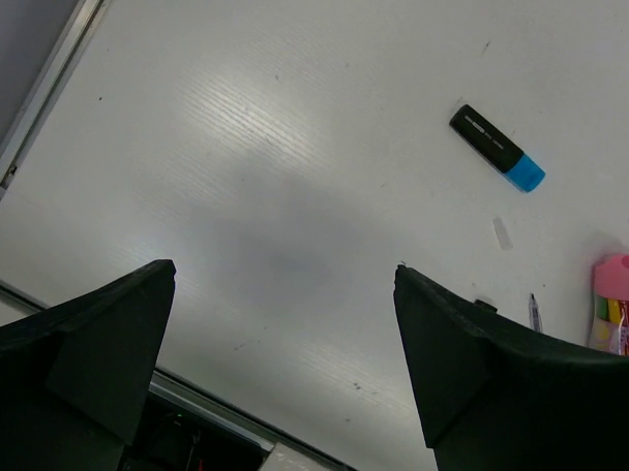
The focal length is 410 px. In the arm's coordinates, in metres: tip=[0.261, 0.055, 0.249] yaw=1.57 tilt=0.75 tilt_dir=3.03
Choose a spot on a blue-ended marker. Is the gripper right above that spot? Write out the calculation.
Blue-ended marker: pixel (469, 124)
Where the gripper would land: (266, 210)
Offset right in the image ≈ 0.186 m
Offset up in the image ≈ 0.081 m
Image right, in the arm's axes = (cos(yaw), sin(yaw)) = (cos(1.57), sin(1.57)) = (0.001, 1.000)
Image up, in the arm's axes = (-sin(yaw), cos(yaw)) = (-1.000, 0.001)
Move = offset right * image right + offset up * image up = 0.186 * (0.001, 1.000) + 0.081 * (-1.000, 0.001) = (-0.081, 0.186) m
Goal = tip + move = (0.261, 0.055) + (-0.081, 0.186) = (0.180, 0.241) m
Length of the move = sqrt((-0.081)^2 + 0.186^2) = 0.203 m
Lined up (within 0.02 m)? 0.203 >= 0.02, so no
